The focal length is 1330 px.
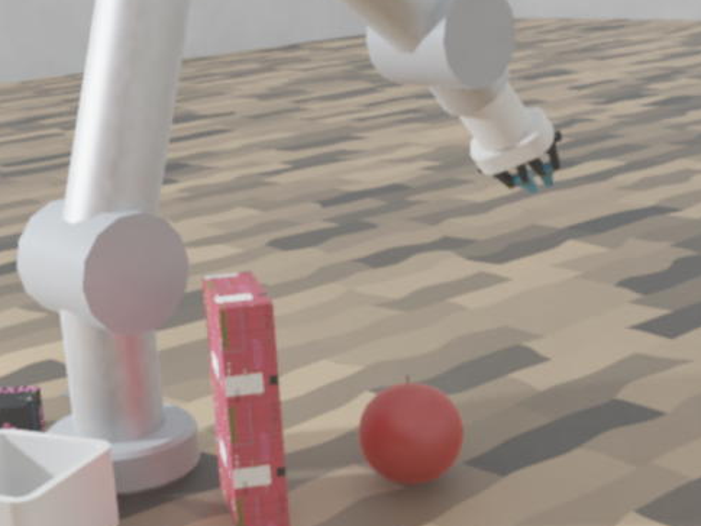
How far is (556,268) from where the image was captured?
159.1cm

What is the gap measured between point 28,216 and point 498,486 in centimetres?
127.4

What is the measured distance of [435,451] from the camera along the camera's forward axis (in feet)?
3.194

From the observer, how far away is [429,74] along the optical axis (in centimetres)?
121.0

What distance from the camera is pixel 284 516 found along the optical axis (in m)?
0.937

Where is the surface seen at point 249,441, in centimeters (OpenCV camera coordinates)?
(-7.0, 12.4, 91.8)

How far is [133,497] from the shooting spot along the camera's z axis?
1.010m

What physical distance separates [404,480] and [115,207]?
297 mm

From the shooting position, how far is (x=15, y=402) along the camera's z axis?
112.2cm

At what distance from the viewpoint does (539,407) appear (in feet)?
3.764

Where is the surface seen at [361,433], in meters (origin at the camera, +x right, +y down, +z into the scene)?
(0.008, 0.129, 0.996)

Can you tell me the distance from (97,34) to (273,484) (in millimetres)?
360

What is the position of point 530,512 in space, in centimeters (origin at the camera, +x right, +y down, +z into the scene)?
(12.9, 17.8, 94.7)

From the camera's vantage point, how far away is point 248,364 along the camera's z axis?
90.5 centimetres

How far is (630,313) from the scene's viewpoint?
1398mm

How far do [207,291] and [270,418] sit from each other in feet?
0.339
